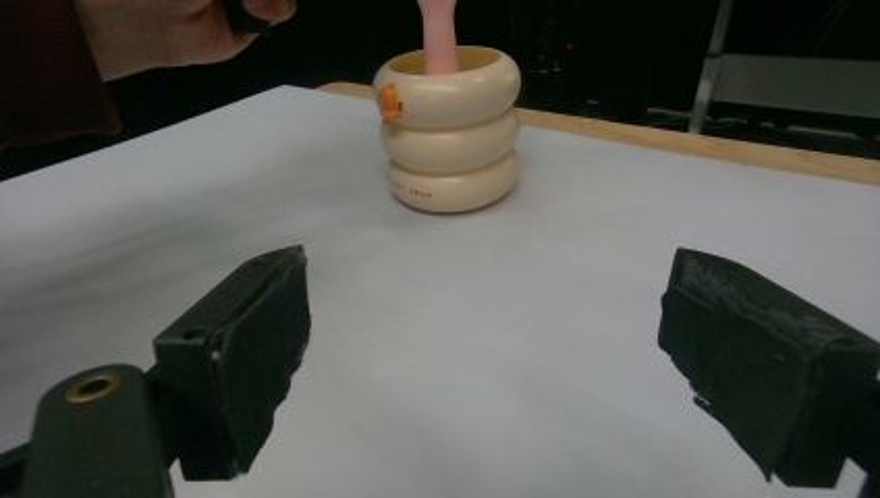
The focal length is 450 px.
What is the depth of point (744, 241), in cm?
27.4
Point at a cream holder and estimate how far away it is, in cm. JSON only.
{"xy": [451, 119], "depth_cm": 28.6}
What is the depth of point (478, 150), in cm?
30.1
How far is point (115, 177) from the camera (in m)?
0.45
